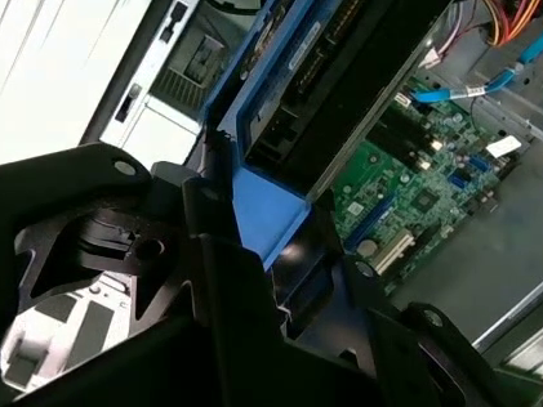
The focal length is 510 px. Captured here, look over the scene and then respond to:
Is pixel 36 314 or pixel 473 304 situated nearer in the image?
pixel 473 304

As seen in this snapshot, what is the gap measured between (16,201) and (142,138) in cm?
24.9

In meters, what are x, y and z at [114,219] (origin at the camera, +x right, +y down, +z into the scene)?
(-0.031, 0.003, 0.098)

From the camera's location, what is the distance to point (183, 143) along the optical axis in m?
0.327

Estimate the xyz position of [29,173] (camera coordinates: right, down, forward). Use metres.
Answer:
(-0.043, -0.005, 0.088)

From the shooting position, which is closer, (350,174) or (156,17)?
(156,17)

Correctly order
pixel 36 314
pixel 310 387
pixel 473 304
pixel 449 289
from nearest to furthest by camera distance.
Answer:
pixel 310 387 → pixel 473 304 → pixel 449 289 → pixel 36 314

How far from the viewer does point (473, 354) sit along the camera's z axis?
0.116 meters

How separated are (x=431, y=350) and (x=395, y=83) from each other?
0.070 m

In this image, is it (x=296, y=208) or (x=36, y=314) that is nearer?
(x=296, y=208)

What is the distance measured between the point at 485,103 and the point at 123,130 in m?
0.336

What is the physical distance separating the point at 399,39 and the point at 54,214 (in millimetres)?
96

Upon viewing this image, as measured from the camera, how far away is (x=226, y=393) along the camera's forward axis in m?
0.066

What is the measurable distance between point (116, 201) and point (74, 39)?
1.313 feet

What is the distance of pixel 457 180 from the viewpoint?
0.504m

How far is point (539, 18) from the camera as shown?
0.418 meters

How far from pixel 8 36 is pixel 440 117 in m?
0.394

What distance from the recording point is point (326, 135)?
142 millimetres

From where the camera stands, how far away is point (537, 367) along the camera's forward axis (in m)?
0.659

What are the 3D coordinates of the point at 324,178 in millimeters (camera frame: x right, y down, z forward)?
(15, -7, 146)

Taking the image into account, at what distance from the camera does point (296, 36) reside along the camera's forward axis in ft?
0.482

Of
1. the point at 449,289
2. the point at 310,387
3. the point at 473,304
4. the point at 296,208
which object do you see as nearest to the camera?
the point at 310,387

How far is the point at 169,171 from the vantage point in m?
0.122
